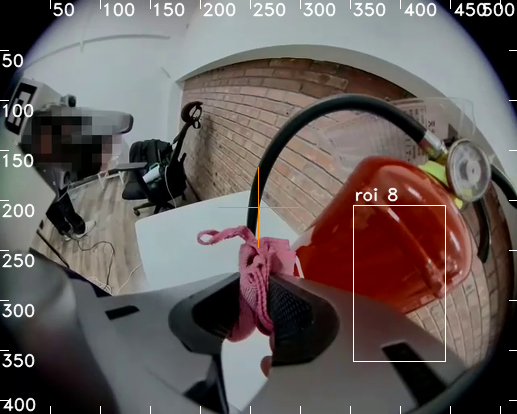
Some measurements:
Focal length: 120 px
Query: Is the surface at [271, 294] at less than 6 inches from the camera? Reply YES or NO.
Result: YES
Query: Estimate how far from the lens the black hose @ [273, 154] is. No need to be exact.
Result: Approximately 4 inches.
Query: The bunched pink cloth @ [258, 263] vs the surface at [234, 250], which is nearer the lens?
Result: The bunched pink cloth @ [258, 263] is closer to the camera.
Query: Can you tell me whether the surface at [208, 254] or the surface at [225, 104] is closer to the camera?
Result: Closer: the surface at [208, 254]
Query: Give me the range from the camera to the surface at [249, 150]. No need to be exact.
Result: 26 inches or so.
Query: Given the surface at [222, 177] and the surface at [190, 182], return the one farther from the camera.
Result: The surface at [190, 182], it's more distant.
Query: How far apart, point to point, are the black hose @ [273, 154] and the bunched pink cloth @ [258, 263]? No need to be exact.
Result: They're about 4 inches apart.
